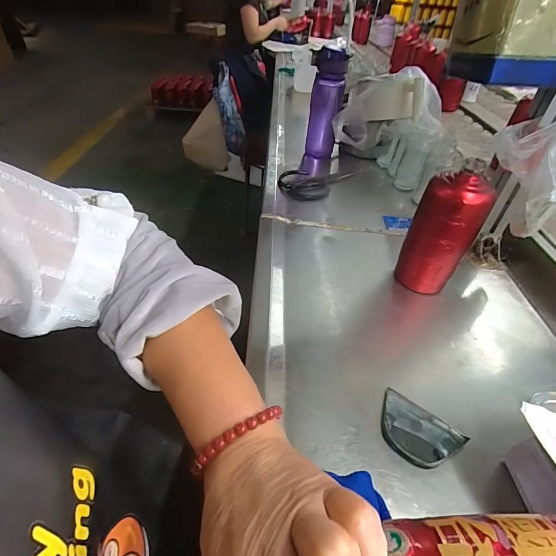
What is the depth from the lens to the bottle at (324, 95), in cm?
80.5
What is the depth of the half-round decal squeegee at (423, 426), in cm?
34.2
